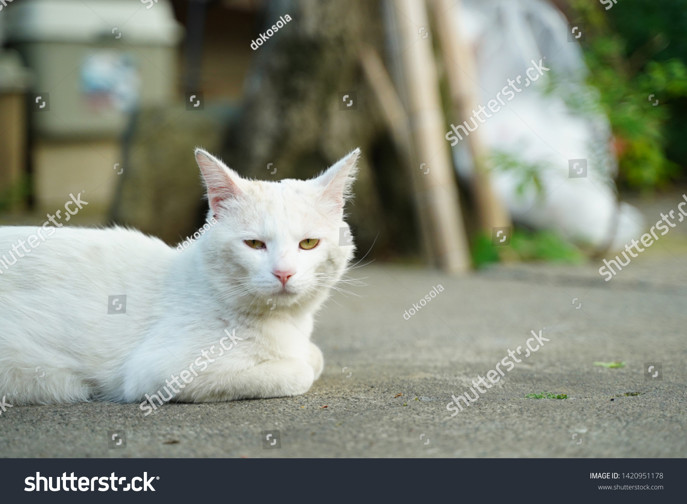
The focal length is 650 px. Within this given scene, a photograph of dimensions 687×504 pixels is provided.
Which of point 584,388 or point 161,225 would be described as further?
point 161,225

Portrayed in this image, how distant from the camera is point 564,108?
592 cm

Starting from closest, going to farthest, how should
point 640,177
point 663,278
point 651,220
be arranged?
point 663,278 < point 640,177 < point 651,220

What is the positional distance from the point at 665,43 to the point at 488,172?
8.20 ft

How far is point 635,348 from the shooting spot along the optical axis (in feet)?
10.5

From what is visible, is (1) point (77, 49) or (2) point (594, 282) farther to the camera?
(1) point (77, 49)

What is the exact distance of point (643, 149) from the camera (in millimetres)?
5496

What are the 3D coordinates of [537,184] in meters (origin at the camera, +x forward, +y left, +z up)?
(5.14, -1.53, 0.53)

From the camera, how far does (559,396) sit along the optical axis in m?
2.38

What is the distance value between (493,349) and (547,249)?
244cm

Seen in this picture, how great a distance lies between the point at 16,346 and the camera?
2285 millimetres

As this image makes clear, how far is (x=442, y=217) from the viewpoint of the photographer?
539 centimetres

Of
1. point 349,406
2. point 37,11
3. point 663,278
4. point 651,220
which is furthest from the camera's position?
point 37,11

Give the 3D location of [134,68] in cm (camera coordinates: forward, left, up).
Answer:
(857, 274, 241)

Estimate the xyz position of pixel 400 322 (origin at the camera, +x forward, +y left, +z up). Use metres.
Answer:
(3.97, -0.35, -0.43)

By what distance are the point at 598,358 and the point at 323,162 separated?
3.36 m

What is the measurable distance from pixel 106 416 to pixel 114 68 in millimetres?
7289

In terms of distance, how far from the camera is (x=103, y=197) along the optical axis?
27.5 ft

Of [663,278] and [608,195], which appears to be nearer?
[663,278]

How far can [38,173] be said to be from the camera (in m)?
8.10

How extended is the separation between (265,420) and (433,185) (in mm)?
3635

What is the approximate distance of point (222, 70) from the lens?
9938mm

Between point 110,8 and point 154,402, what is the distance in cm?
763
